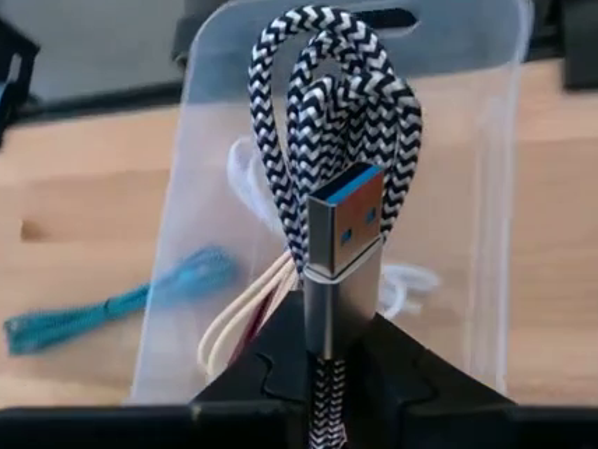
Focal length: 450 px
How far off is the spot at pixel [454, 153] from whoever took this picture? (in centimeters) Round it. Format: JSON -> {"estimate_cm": 24}
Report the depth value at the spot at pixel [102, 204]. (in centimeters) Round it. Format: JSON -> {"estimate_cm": 30}
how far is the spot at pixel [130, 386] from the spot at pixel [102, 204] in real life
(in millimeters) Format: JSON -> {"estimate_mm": 120}
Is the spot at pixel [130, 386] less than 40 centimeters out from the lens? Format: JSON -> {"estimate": true}
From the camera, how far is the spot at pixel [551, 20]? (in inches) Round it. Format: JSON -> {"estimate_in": 9}
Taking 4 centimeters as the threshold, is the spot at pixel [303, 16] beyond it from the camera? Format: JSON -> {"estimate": true}
